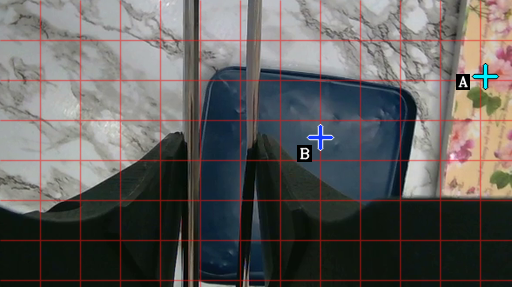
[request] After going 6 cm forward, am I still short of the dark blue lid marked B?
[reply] Yes
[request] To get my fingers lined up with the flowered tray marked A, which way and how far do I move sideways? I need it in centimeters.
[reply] 23.7 cm right
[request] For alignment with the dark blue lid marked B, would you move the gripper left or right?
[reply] Right
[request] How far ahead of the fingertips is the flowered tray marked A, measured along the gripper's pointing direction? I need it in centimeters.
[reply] 13.4 cm
